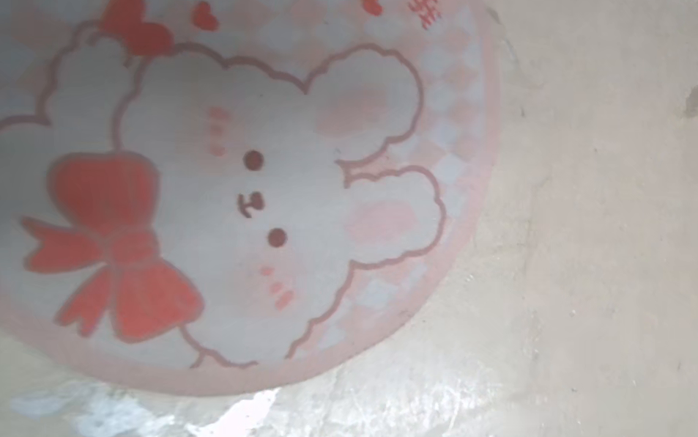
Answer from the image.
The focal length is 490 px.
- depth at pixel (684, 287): 220 mm
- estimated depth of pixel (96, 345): 165 mm
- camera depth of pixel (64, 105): 154 mm
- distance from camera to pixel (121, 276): 163 mm
